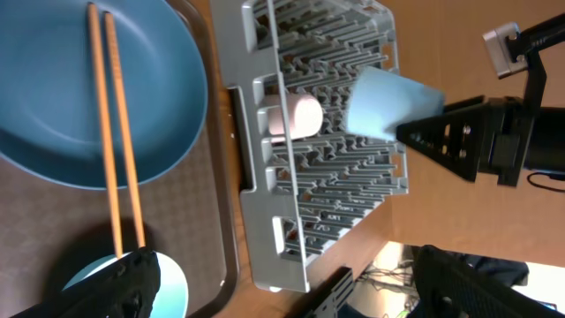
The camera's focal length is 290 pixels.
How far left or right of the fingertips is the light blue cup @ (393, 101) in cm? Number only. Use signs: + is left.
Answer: -10.8
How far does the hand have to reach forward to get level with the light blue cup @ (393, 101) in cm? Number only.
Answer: 20.9
